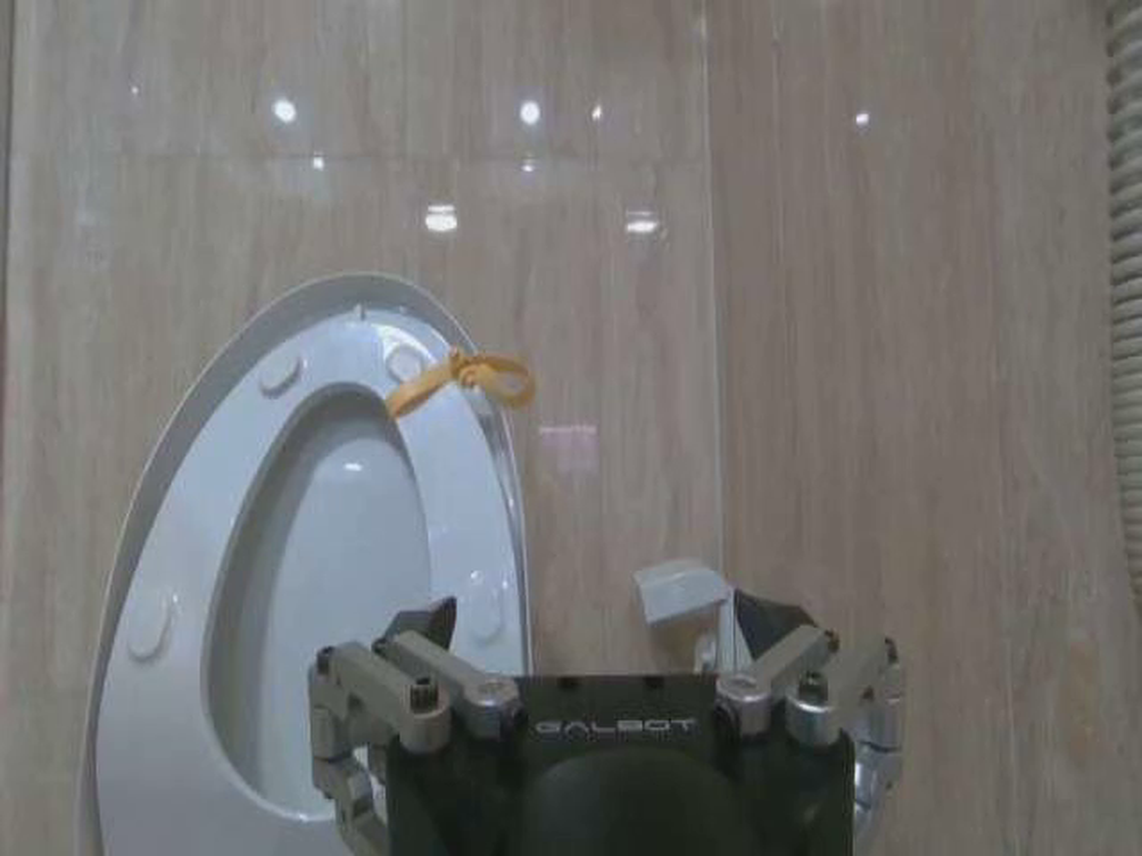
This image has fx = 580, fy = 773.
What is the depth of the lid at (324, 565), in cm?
57.6
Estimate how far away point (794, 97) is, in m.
0.655
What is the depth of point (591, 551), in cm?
91.2
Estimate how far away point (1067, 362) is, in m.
0.319
